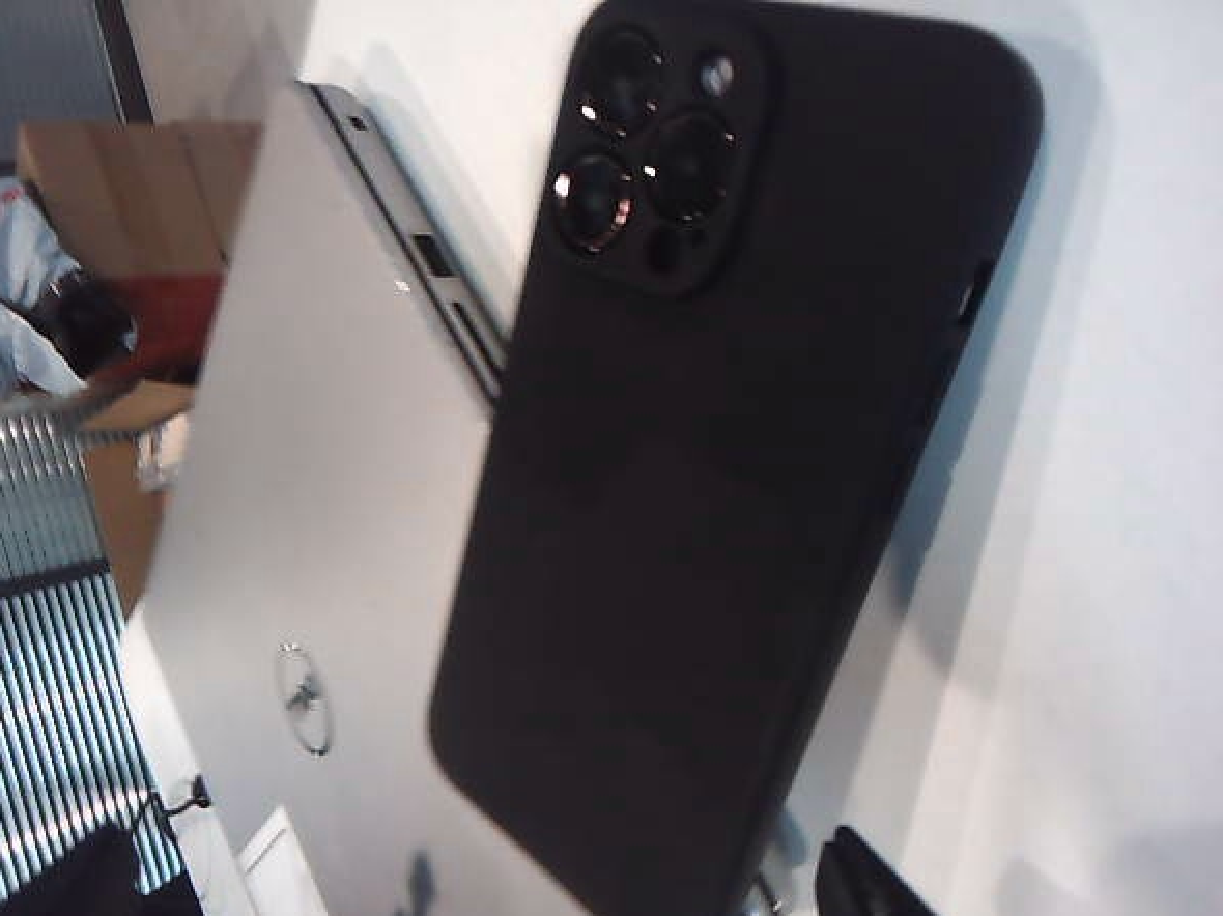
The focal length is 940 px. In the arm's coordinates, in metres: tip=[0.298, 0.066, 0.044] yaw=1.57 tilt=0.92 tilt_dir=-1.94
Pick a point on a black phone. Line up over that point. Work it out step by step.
Black phone: at (788, 181)
Spot straight below the gripper: (947, 651)
Error right in the image: about -0.027 m
Error up in the image: about 0.070 m
Image right, in the arm's axes = (cos(yaw), sin(yaw)) = (cos(1.57), sin(1.57)) = (0.001, 1.000)
Image up, in the arm's axes = (-sin(yaw), cos(yaw)) = (-1.000, 0.001)
Move = error right * image right + error up * image up = -0.027 * (0.001, 1.000) + 0.070 * (-1.000, 0.001) = (-0.070, -0.027) m
Target = tip + move = (0.298, 0.066) + (-0.070, -0.027) = (0.228, 0.039) m
Distance to move = sqrt((-0.070)^2 + (-0.027)^2) = 0.075 m
Lined up before moving (within 0.02 m)? 0.075 >= 0.02, so no
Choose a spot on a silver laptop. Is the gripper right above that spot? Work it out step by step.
Silver laptop: at (303, 579)
Spot straight below the gripper: (947, 651)
Error right in the image: about -0.200 m
Error up in the image: about -0.042 m, after correcting for the viewing angle (in raw pixels, the point is above the landing spot)
Image right, in the arm's axes = (cos(yaw), sin(yaw)) = (cos(1.57), sin(1.57)) = (0.001, 1.000)
Image up, in the arm's axes = (-sin(yaw), cos(yaw)) = (-1.000, 0.001)
Move = error right * image right + error up * image up = -0.200 * (0.001, 1.000) + (-0.042) * (-1.000, 0.001) = (0.042, -0.200) m
Target = tip + move = (0.298, 0.066) + (0.042, -0.200) = (0.340, -0.134) m
Distance to move = sqrt(0.042^2 + (-0.200)^2) = 0.204 m
Lined up (within 0.02 m)? 0.204 >= 0.02, so no
